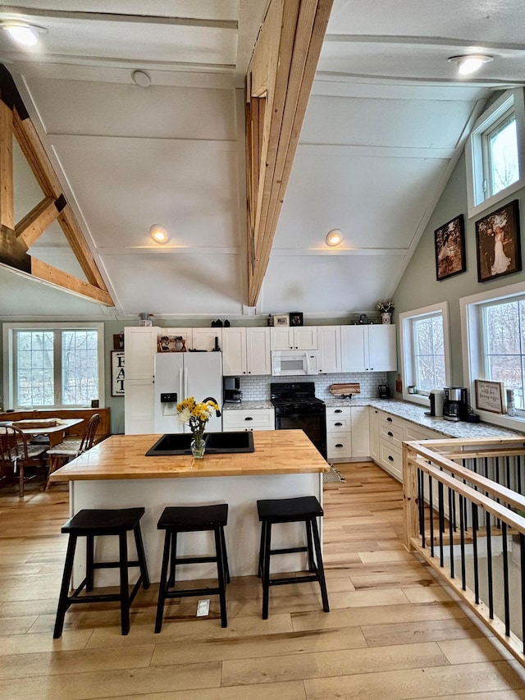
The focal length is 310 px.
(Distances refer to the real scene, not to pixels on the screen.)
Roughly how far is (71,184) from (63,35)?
5.23 ft

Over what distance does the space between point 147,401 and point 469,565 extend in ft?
12.9

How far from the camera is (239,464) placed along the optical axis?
2059mm

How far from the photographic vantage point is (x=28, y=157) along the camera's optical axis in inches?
122

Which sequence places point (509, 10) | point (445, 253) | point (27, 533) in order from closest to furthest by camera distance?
point (509, 10) → point (27, 533) → point (445, 253)

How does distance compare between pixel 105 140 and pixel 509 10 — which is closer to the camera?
pixel 509 10

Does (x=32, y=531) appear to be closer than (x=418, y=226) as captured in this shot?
Yes

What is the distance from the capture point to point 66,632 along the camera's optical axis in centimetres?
176

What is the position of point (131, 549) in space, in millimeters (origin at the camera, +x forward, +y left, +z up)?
(2152, 913, -1391)

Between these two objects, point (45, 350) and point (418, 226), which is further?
point (45, 350)

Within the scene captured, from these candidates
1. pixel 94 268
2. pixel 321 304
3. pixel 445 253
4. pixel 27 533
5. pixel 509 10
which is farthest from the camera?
pixel 321 304

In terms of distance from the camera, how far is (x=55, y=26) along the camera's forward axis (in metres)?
1.91

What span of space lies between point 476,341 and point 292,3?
321cm

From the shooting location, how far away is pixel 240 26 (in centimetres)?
181

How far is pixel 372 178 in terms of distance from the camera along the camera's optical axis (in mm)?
3441

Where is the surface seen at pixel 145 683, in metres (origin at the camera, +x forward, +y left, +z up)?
(1.47, 0.56, -1.59)

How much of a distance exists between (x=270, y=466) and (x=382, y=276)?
3548mm

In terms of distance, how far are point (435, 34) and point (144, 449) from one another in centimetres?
336

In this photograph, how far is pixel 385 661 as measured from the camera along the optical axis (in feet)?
5.09

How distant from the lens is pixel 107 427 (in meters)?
5.01

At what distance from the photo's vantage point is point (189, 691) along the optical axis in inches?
56.2

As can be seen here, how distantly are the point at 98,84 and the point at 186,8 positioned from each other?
129 centimetres

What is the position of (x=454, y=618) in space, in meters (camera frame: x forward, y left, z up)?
(1.81, -1.13, -1.57)
